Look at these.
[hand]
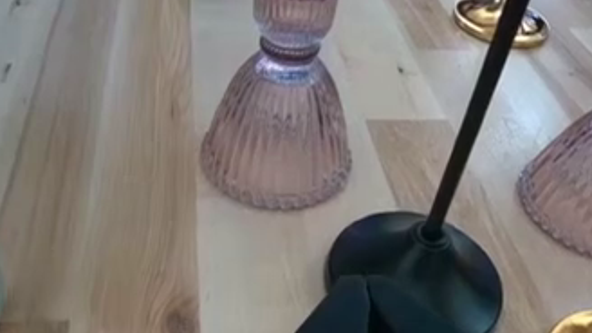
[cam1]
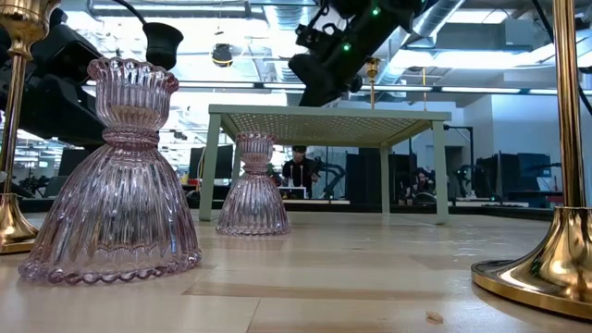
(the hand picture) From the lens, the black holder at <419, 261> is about twenty-two centimetres away.
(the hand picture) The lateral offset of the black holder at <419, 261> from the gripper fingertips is three centimetres to the right.
